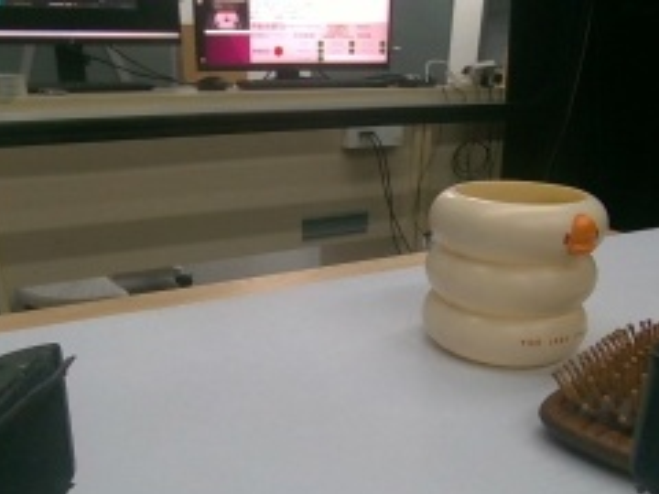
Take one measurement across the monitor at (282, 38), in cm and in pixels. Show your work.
True span ≈ 60.1 cm
Edges: (196, 38), (388, 38)
Span in the image = 388 − 196 = 192 px
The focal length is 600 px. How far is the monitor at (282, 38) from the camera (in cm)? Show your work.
Distance from the camera = focal length × true span ÷ span in the image = 600 × 60.1 ÷ 192 = 187.8 cm
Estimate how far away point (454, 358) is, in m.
0.380
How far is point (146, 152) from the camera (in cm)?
142.1
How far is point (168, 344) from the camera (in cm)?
40.2
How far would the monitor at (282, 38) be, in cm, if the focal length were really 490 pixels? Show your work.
Distance from the camera = focal length × true span ÷ span in the image = 490 × 60.1 ÷ 192 = 153.4 cm
